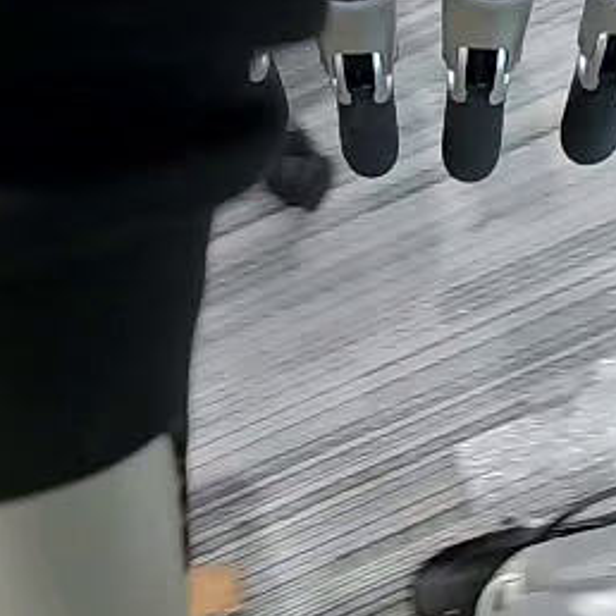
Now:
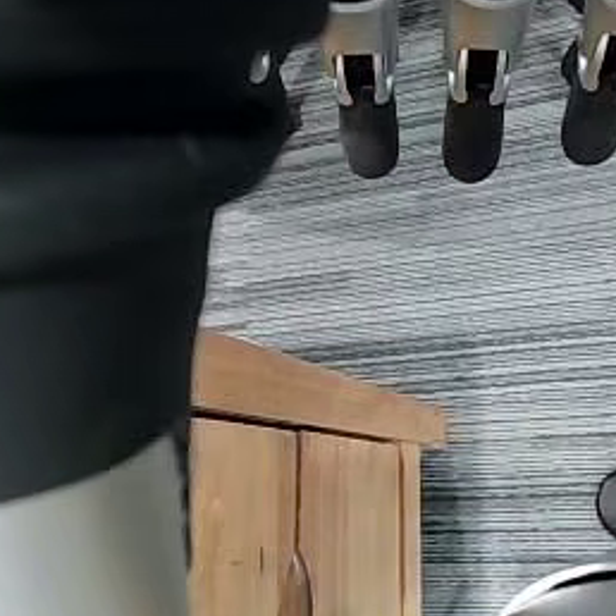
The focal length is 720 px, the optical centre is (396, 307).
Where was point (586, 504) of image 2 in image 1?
[404, 612]
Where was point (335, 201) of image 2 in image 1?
hidden
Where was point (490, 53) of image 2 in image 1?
on the gripper
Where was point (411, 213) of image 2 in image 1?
hidden
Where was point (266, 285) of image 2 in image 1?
out of view
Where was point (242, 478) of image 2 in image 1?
out of view
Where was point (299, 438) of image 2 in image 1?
out of view
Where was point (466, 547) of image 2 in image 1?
out of view
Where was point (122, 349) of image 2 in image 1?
on the gripper
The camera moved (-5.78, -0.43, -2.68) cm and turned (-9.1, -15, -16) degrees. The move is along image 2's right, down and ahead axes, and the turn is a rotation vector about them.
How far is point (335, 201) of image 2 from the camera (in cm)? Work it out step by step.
Same point in image 1: hidden, so can't triangulate
Depth ≈ 77.0 cm
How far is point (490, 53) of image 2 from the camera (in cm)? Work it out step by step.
Same point in image 1: it moves with the camera, so can't triangulate
Depth ≈ 15.7 cm
